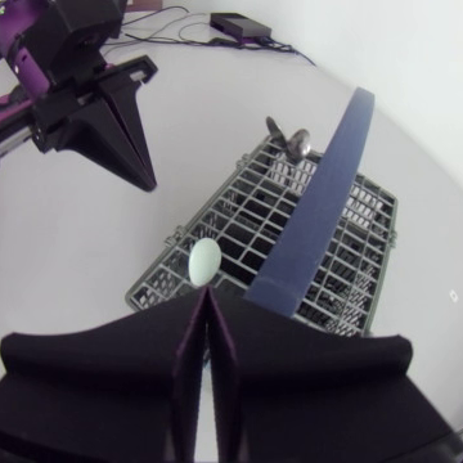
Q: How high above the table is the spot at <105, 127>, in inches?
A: 7.1 inches.
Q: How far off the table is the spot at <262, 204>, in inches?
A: 4.8 inches.
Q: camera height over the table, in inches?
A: 11.4 inches.
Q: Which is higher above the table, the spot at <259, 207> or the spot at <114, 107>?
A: The spot at <114, 107>.
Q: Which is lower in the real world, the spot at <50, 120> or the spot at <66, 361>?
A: The spot at <50, 120>.
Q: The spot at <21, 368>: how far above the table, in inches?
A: 9.5 inches.
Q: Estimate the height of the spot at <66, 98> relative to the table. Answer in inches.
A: 7.9 inches.
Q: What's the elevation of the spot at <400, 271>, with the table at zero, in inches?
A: 0.0 inches.
